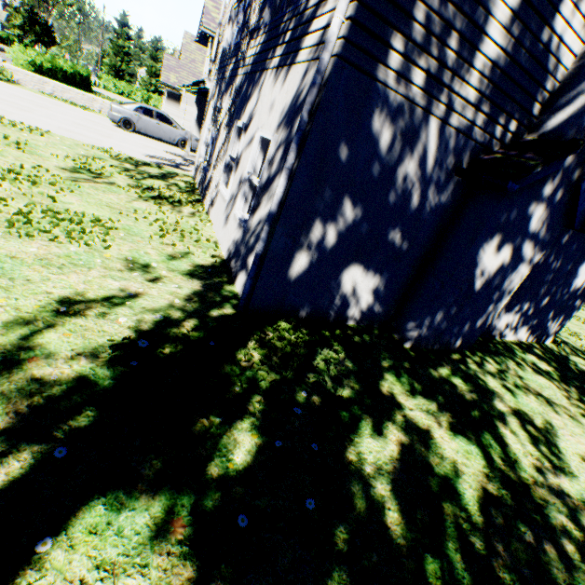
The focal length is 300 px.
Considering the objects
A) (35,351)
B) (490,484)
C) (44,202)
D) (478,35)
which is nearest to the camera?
(35,351)

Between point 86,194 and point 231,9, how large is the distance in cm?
784

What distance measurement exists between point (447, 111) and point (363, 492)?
4.79m

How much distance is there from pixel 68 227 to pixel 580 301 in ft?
42.2

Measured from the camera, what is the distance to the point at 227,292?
5130mm

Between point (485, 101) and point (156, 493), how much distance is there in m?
5.98

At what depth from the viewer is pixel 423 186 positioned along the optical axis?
15.2ft

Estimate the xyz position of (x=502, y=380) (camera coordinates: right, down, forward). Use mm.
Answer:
(4199, 1756, 5995)

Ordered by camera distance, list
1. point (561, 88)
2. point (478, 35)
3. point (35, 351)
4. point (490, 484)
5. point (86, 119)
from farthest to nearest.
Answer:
point (86, 119) > point (561, 88) > point (478, 35) > point (490, 484) > point (35, 351)

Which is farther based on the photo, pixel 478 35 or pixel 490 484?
pixel 478 35

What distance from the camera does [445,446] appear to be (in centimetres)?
375

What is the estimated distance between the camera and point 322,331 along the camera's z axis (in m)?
5.01

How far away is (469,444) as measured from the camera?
394cm

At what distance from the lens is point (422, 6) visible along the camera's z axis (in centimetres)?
333

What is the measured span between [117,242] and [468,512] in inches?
243

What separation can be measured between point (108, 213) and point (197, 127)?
17.1m

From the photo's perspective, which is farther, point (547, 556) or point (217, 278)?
point (217, 278)

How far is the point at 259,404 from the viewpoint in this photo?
3241 millimetres

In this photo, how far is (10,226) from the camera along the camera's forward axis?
443cm

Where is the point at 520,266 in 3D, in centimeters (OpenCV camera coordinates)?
(430, -49, 566)

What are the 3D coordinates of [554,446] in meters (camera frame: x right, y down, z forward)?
(4.02, 2.36, 4.61)

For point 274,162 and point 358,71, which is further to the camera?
point 274,162

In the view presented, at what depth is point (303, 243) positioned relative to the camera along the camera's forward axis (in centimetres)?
442
